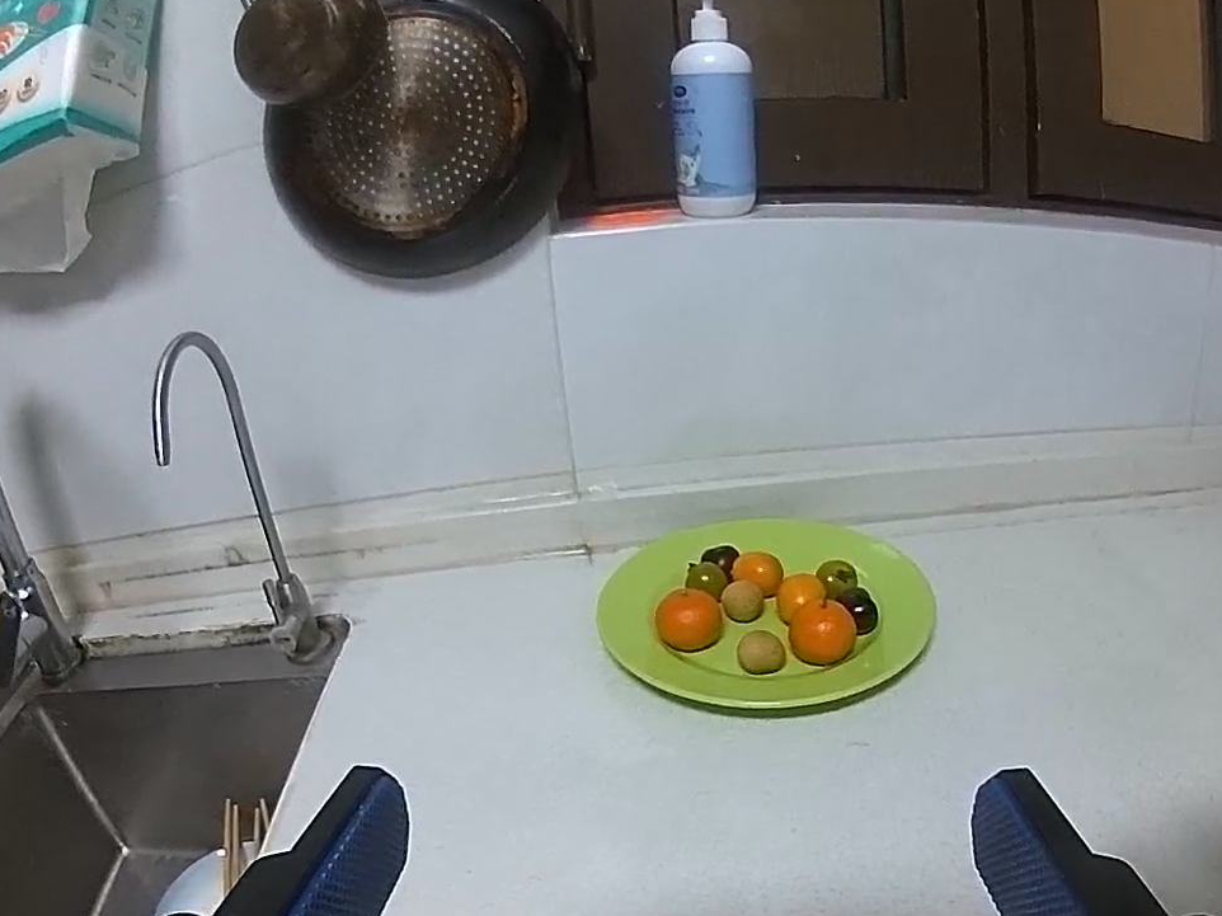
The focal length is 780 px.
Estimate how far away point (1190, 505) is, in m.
0.626
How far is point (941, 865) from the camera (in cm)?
32.7
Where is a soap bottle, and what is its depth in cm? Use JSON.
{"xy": [709, 76], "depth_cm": 46.4}
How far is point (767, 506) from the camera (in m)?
0.613
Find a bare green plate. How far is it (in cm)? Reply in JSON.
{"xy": [709, 679], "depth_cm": 44.0}
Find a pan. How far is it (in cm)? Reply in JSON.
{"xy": [419, 174], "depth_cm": 43.7}
